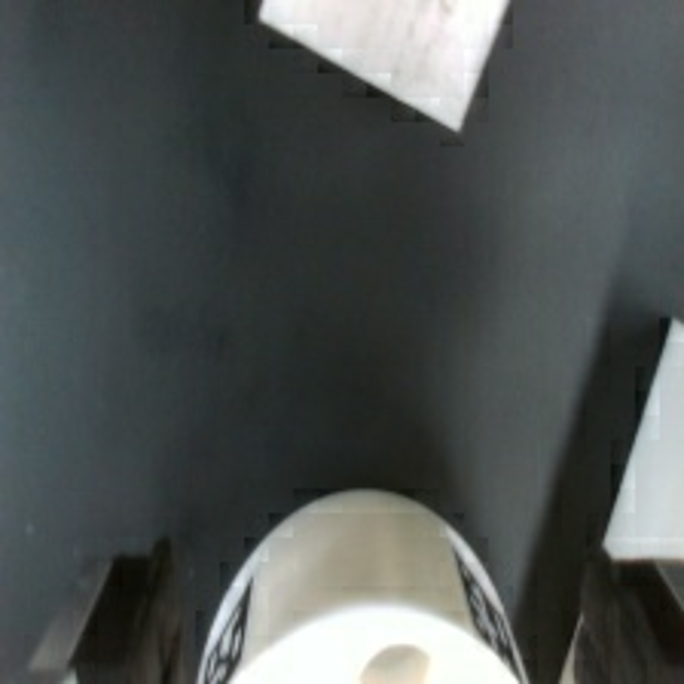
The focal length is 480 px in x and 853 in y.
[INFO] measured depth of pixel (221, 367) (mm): 126
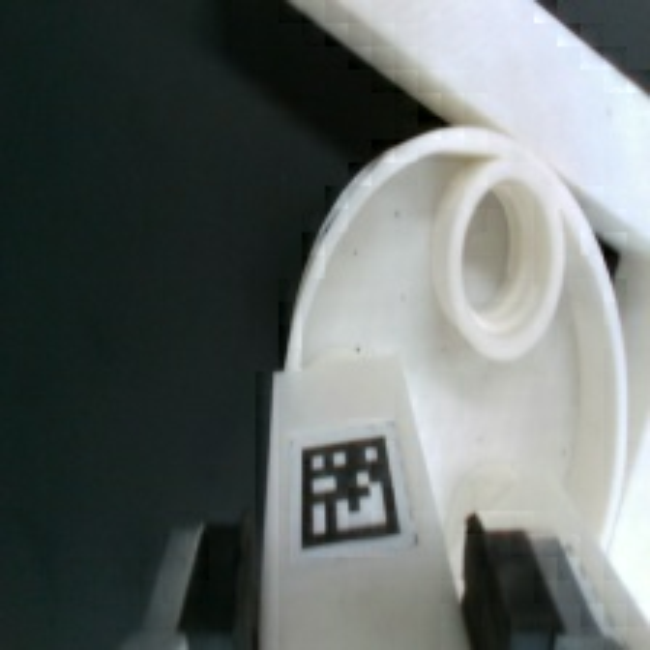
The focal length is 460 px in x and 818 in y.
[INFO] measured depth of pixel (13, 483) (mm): 157
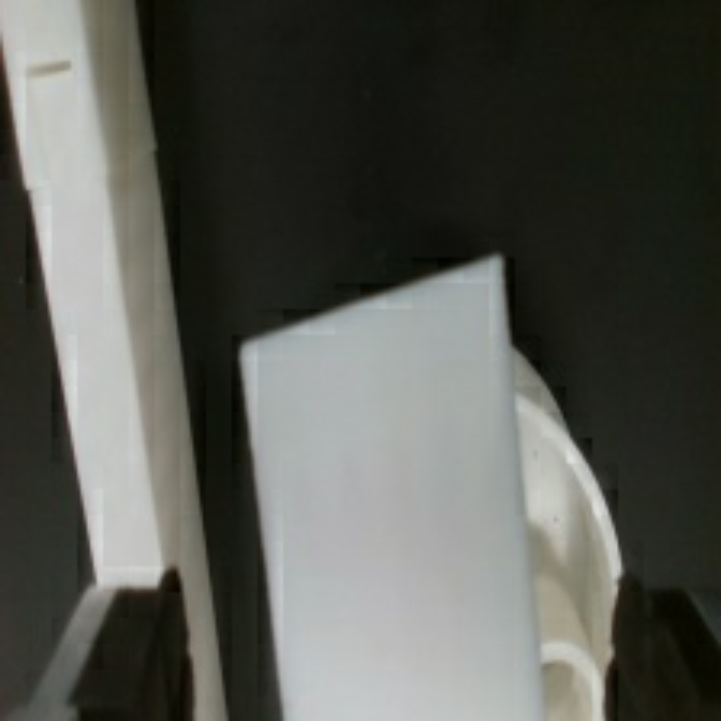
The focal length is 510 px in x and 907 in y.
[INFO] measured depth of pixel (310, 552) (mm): 74
